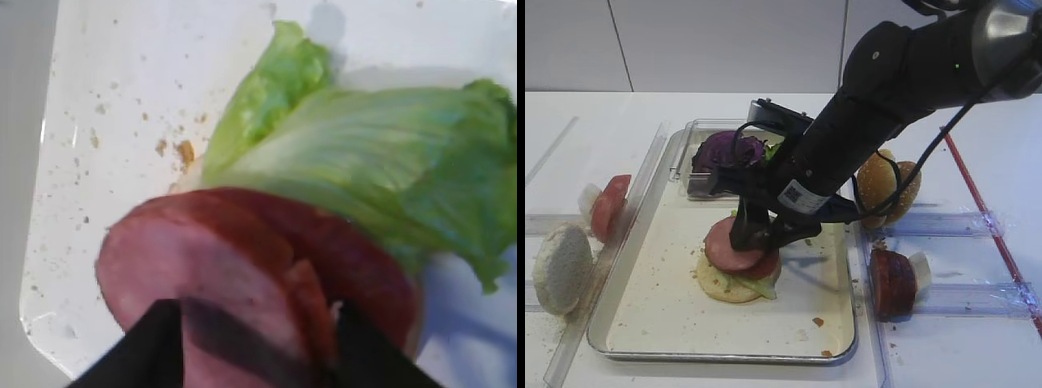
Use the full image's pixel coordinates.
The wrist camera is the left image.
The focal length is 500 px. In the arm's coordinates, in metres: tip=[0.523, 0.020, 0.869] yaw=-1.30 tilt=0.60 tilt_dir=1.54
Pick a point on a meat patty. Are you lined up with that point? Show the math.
Meat patty: pixel (192, 289)
Going straight down, the gripper lands at: (255, 340)
Error right in the picture ≈ -0.008 m
Error up in the picture ≈ 0.015 m
Picture right, in the arm's axes = (cos(yaw), sin(yaw)) = (cos(-1.30), sin(-1.30)) = (0.267, -0.964)
Picture up, in the arm's axes = (-sin(yaw), cos(yaw)) = (0.964, 0.267)
Move = error right × picture right + error up × picture up = -0.008 × (0.267, -0.964) + 0.015 × (0.964, 0.267) = (0.012, 0.012) m
New position = tip + move = (0.523, 0.020) + (0.012, 0.012) = (0.535, 0.032) m
Distance to move = √(0.012² + 0.012²) = 0.017 m
Lined up (within 0.02 m)? 0.017 < 0.02, so yes
